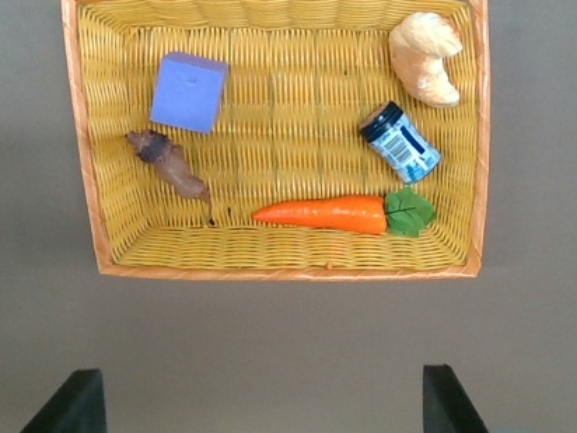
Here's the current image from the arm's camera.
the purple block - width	62mm
